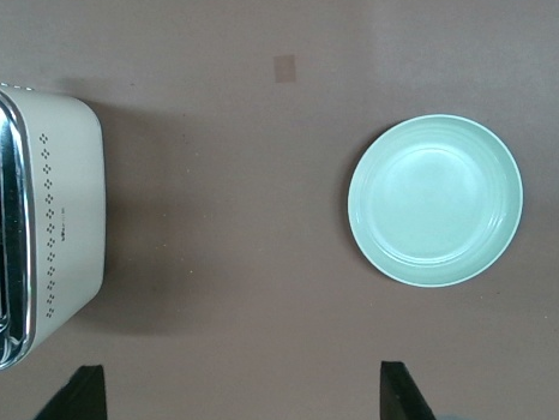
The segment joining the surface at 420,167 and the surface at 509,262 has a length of 16.2 centimetres.
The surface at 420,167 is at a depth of 53.9 centimetres.
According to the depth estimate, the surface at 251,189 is 55.1 centimetres from the camera.
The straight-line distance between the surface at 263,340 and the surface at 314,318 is 7.0 centimetres.
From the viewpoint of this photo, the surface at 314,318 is 57.7 centimetres away.
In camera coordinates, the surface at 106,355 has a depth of 58.6 centimetres.
